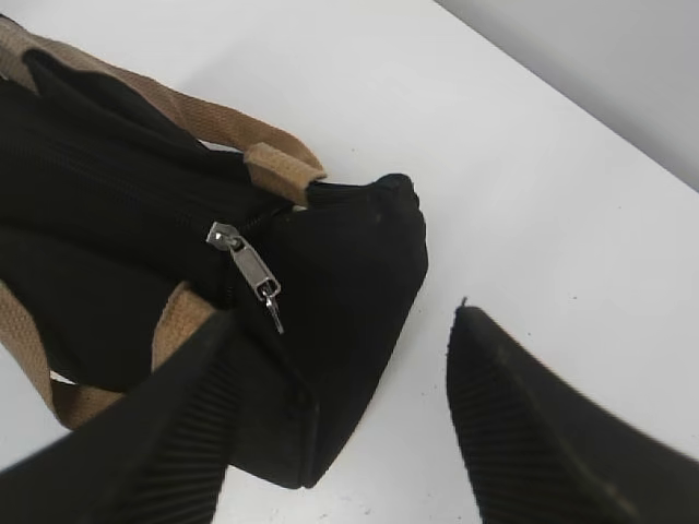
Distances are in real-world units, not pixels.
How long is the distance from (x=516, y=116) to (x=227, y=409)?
13.54 inches

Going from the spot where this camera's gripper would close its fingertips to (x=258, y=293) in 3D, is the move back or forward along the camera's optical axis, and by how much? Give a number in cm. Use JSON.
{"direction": "forward", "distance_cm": 6.2}

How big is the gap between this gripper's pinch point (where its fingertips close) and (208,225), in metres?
0.08

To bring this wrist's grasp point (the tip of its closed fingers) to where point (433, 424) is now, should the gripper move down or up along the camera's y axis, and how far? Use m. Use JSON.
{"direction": "down", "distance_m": 0.087}

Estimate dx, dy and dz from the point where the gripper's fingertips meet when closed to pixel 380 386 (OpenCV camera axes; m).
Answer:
(0.019, 0.066, 0.218)

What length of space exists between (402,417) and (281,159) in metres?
0.21

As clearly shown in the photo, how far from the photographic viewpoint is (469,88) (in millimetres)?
399

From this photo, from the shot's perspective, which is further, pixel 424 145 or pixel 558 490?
pixel 424 145

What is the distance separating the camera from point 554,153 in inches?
15.11

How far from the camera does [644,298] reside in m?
0.35

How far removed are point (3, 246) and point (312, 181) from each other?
0.409 ft

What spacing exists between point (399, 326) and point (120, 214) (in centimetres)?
20.2

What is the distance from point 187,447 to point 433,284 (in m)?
0.29

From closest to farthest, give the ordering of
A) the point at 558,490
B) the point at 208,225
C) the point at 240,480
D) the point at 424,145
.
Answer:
the point at 558,490 → the point at 208,225 → the point at 240,480 → the point at 424,145

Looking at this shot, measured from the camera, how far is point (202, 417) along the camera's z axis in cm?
9.0

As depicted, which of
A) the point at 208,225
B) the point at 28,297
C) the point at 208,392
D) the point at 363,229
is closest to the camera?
the point at 208,392

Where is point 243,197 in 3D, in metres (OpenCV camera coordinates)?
(-0.038, -0.016, 0.188)

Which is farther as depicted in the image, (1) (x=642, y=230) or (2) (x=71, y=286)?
(1) (x=642, y=230)

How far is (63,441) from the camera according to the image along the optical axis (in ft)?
0.23

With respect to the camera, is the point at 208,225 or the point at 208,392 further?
the point at 208,225

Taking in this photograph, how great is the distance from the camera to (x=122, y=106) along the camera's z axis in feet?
0.68

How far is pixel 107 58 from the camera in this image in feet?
1.34

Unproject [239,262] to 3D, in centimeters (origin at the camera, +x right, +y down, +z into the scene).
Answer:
(-3.7, 0.7, 17.9)

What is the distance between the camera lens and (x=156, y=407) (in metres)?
0.08

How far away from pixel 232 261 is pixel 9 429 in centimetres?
25.7

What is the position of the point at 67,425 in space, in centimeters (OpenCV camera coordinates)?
(-14.8, 9.5, 28.1)

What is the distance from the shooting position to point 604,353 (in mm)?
343
